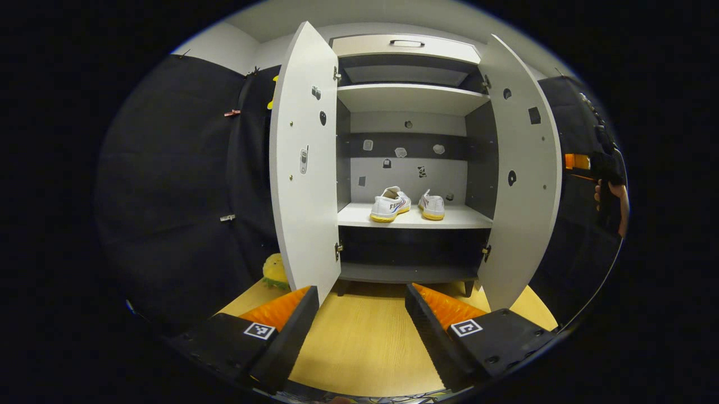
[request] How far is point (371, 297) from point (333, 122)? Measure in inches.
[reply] 25.0 inches
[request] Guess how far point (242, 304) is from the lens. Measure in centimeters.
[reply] 43.8 centimeters
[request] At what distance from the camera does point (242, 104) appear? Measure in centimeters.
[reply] 76.5 centimeters
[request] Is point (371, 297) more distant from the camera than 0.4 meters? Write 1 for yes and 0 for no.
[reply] 1
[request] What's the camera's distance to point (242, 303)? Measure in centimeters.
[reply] 44.8 centimeters
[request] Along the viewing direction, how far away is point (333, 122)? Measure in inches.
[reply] 16.3 inches
